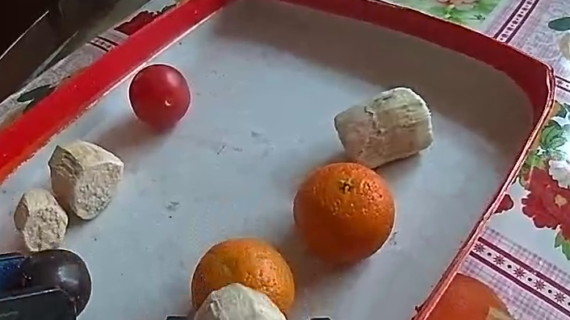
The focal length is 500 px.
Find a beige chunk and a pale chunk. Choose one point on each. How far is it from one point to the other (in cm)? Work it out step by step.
Beige chunk: pixel (85, 171), depth ~ 20.6 cm
Pale chunk: pixel (391, 127), depth ~ 18.9 cm
Difference in the image plane ~ 12.7 cm
Depth difference = 20.6 - 18.9 = 1.7 cm
Total distance = sqrt(difference in the image plane**2 + depth difference**2) = sqrt(12.7**2 + 1.7**2) = 12.8 cm
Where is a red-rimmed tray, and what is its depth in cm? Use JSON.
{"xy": [274, 55], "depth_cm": 26.9}
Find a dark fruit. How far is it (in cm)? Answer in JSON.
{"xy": [63, 269], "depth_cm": 15.7}
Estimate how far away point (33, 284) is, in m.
0.155
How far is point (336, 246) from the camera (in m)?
0.168
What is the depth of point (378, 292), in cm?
17.2
